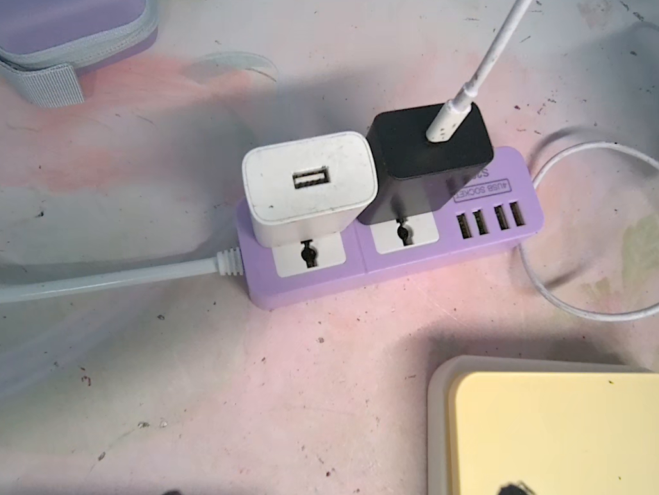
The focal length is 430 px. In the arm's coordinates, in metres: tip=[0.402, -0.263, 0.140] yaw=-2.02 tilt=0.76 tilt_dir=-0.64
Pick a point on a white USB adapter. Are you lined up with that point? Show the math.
White USB adapter: pixel (306, 185)
Where the gripper would land, going straight down: (298, 431)
Error right in the image ≈ -0.006 m
Error up in the image ≈ 0.084 m
Image right, in the arm's axes = (cos(yaw), sin(yaw)) = (cos(-2.02), sin(-2.02)) = (-0.434, -0.901)
Image up, in the arm's axes = (-sin(yaw), cos(yaw)) = (0.901, -0.434)
Move = error right * image right + error up * image up = -0.006 * (-0.434, -0.901) + 0.084 * (0.901, -0.434) = (0.078, -0.031) m
Goal = tip + move = (0.402, -0.263) + (0.078, -0.031) = (0.480, -0.294) m
Length of the move = sqrt(0.078^2 + (-0.031)^2) = 0.084 m
Lined up (within 0.02 m)? 0.084 >= 0.02, so no
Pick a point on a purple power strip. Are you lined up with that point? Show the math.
Purple power strip: pixel (405, 268)
Where the gripper would land, going straight down: (298, 431)
Error right in the image ≈ 0.051 m
Error up in the image ≈ 0.072 m
Image right, in the arm's axes = (cos(yaw), sin(yaw)) = (cos(-2.02), sin(-2.02)) = (-0.434, -0.901)
Image up, in the arm's axes = (-sin(yaw), cos(yaw)) = (0.901, -0.434)
Move = error right * image right + error up * image up = 0.051 * (-0.434, -0.901) + 0.072 * (0.901, -0.434) = (0.043, -0.077) m
Goal = tip + move = (0.402, -0.263) + (0.043, -0.077) = (0.445, -0.340) m
Length of the move = sqrt(0.043^2 + (-0.077)^2) = 0.088 m
Lined up (within 0.02 m)? 0.088 >= 0.02, so no
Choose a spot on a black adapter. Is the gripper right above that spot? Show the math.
Black adapter: pixel (426, 151)
Where the gripper would land, going straight down: (298, 431)
Error right in the image ≈ 0.041 m
Error up in the image ≈ 0.102 m
Image right, in the arm's axes = (cos(yaw), sin(yaw)) = (cos(-2.02), sin(-2.02)) = (-0.434, -0.901)
Image up, in the arm's axes = (-sin(yaw), cos(yaw)) = (0.901, -0.434)
Move = error right * image right + error up * image up = 0.041 * (-0.434, -0.901) + 0.102 * (0.901, -0.434) = (0.074, -0.081) m
Goal = tip + move = (0.402, -0.263) + (0.074, -0.081) = (0.476, -0.344) m
Length of the move = sqrt(0.074^2 + (-0.081)^2) = 0.110 m
Lined up (within 0.02 m)? 0.110 >= 0.02, so no
